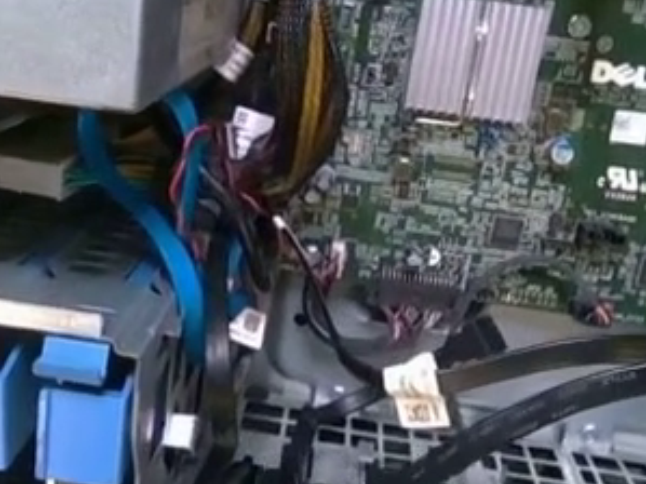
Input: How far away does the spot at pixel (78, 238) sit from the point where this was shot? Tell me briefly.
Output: Looks like 247 mm.
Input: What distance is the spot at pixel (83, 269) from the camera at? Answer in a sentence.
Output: Its depth is about 226 mm.
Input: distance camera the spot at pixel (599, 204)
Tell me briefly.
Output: Looks like 322 mm.
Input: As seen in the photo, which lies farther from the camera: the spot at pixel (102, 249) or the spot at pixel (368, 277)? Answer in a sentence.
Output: The spot at pixel (368, 277) sits farther back.
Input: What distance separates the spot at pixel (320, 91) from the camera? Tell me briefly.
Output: About 239 mm.
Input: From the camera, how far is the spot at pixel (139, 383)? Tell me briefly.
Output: Close to 203 mm.
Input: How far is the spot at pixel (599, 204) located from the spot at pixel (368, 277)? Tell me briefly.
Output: About 90 mm apart.
